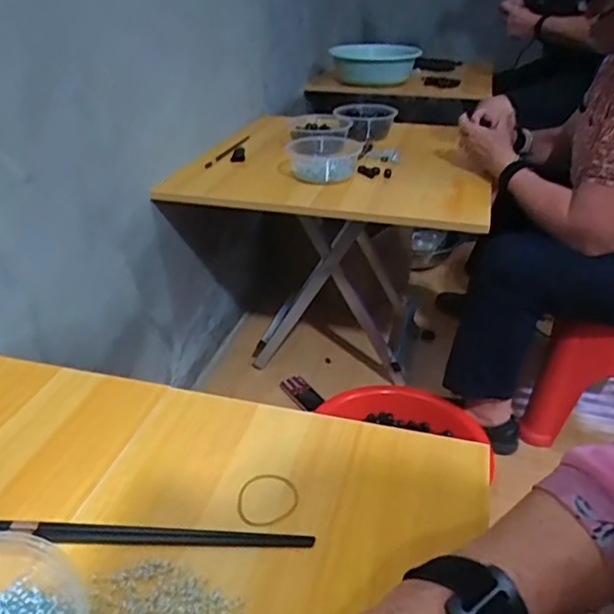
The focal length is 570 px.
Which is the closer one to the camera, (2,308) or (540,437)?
(2,308)

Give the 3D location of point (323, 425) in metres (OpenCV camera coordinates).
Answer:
(0.014, 0.104, 0.500)

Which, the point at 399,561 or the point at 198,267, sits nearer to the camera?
the point at 399,561

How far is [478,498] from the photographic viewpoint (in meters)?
0.436

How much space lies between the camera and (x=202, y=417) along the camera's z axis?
511mm

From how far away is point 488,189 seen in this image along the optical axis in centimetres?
103.0

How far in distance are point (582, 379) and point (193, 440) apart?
2.745ft

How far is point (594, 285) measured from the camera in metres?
0.948

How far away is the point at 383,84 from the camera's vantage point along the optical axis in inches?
73.49

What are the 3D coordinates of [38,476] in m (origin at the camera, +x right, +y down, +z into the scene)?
(-0.220, 0.139, 0.466)

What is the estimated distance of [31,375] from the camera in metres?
0.618

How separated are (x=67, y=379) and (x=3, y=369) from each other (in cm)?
8.8

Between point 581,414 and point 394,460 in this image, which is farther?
point 581,414

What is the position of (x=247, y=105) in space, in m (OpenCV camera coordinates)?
(-0.155, -0.525, 1.482)

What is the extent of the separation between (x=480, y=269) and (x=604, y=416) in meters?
0.483

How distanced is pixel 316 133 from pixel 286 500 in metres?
0.937

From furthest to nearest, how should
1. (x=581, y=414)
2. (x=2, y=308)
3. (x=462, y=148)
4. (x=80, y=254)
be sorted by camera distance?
(x=581, y=414)
(x=462, y=148)
(x=80, y=254)
(x=2, y=308)

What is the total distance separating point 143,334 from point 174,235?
217 mm

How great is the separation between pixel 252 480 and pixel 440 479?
15.0cm

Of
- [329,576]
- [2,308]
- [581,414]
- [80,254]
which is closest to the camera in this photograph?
[329,576]

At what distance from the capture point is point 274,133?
130.0 centimetres

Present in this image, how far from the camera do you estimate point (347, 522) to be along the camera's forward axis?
1.382 ft

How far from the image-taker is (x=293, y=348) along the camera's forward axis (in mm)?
1449
